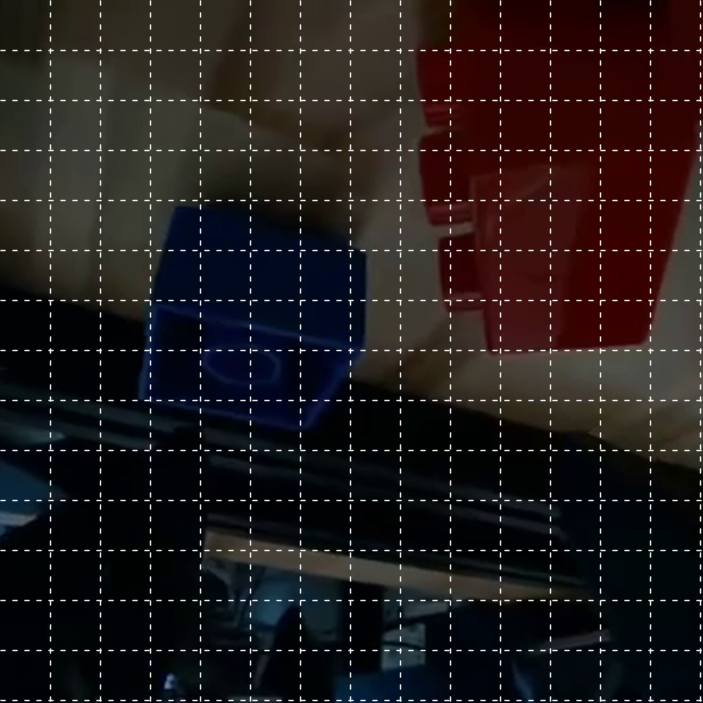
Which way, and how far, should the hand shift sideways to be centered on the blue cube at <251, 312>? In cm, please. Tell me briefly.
About 2.3 cm to the left.
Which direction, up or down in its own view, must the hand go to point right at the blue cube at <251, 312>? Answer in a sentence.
Nudge it up.
